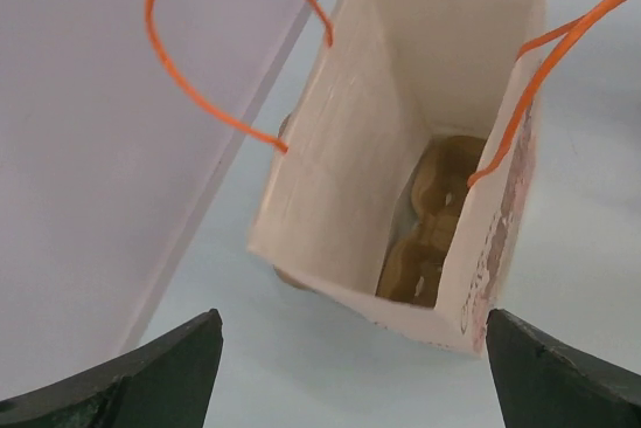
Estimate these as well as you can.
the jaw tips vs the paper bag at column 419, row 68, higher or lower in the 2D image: lower
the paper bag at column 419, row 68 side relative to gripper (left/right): right
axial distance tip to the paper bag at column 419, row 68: 27.6 centimetres
